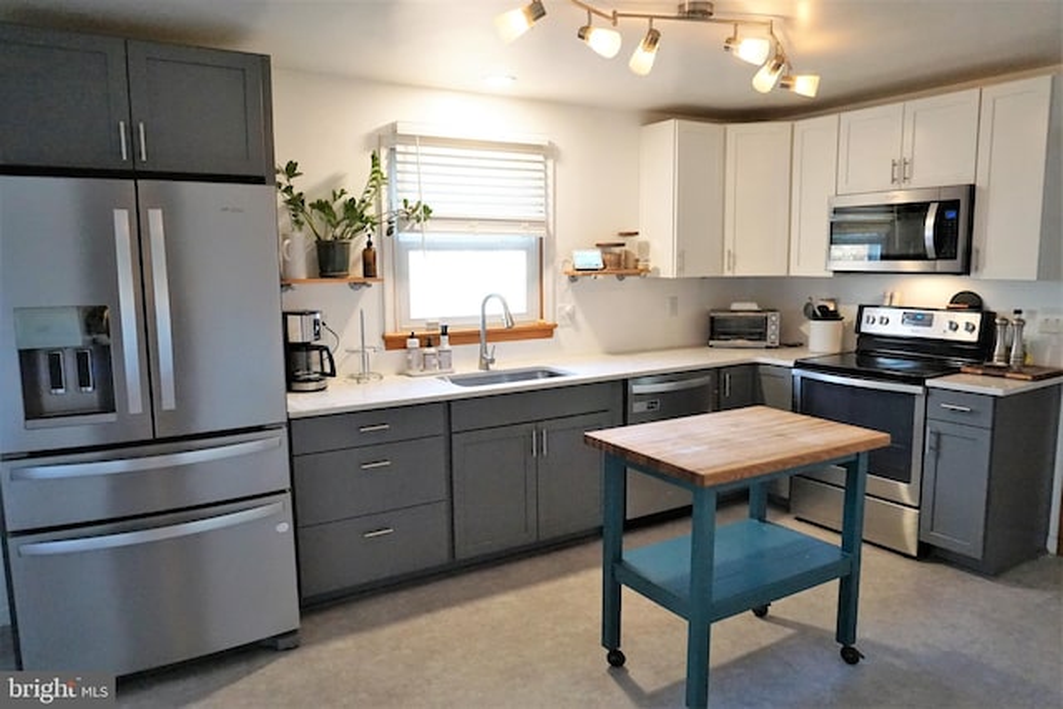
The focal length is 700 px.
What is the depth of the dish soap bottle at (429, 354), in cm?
359.2
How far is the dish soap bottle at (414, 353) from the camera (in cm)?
358.0
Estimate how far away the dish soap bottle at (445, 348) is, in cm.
362.9
